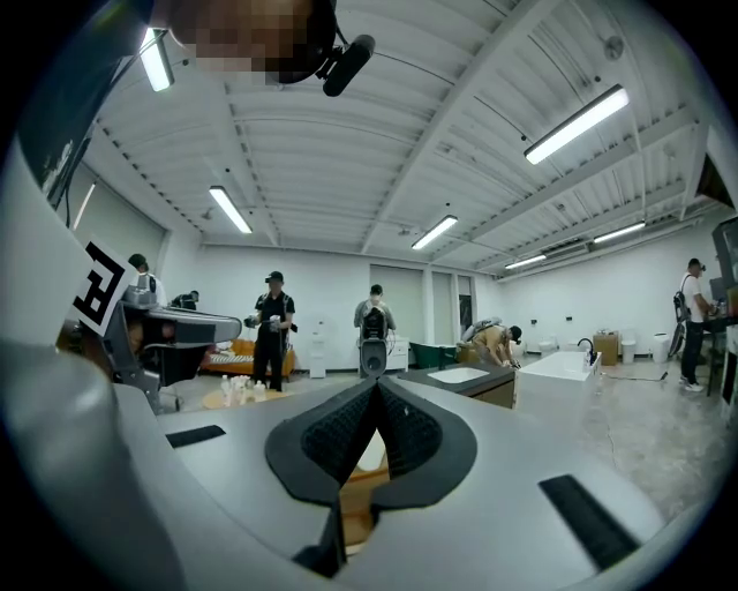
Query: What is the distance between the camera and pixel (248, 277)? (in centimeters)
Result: about 311.8cm
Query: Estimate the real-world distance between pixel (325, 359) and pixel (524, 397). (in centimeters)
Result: about 331.0cm
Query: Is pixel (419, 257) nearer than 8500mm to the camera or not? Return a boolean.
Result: true
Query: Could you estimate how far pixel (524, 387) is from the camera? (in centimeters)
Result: about 138.0cm
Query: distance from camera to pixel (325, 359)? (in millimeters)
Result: about 3377mm
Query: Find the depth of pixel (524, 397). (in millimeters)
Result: about 1354mm
